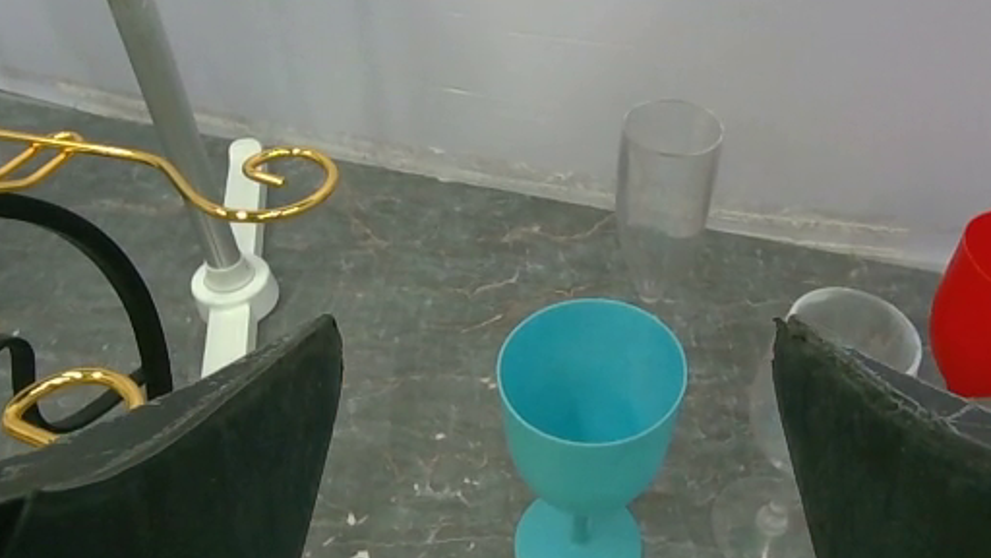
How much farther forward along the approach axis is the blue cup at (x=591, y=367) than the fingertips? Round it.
About 12 cm, forward only.
